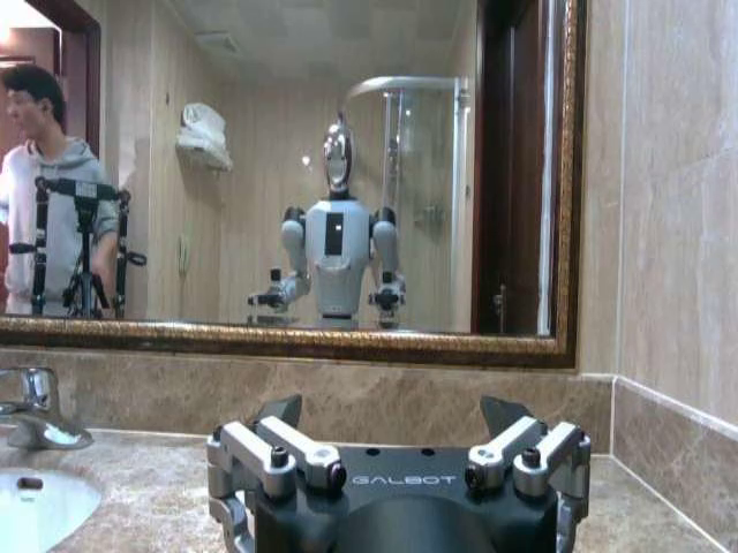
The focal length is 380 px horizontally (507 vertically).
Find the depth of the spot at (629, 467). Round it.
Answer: 71 cm
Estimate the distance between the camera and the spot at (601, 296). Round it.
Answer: 78 cm
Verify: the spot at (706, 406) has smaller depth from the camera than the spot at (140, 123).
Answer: yes
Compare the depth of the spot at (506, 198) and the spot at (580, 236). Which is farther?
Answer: the spot at (506, 198)
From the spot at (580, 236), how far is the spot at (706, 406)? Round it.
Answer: 31 cm
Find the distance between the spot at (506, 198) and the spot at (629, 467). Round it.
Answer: 126 cm
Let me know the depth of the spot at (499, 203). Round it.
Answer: 188 cm
